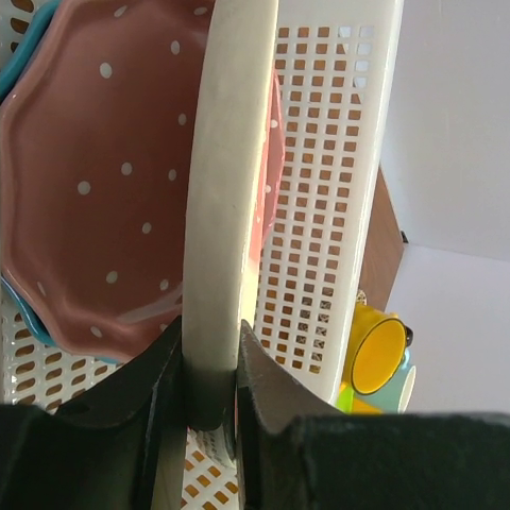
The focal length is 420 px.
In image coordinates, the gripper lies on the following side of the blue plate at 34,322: right.
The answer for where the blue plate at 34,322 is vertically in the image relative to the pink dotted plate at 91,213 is down.
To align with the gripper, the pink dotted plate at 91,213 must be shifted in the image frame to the right.
